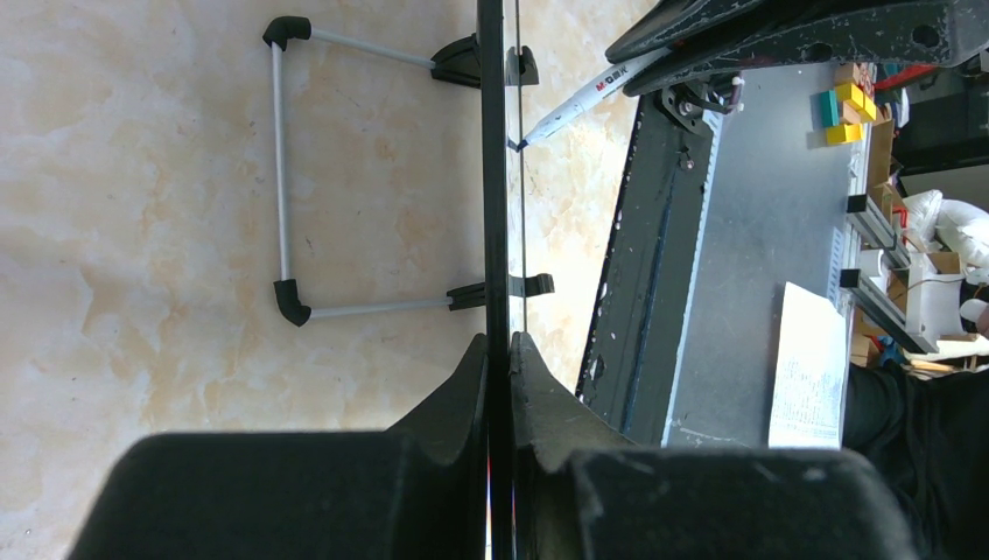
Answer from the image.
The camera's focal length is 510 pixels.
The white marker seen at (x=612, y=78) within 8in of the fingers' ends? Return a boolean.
True
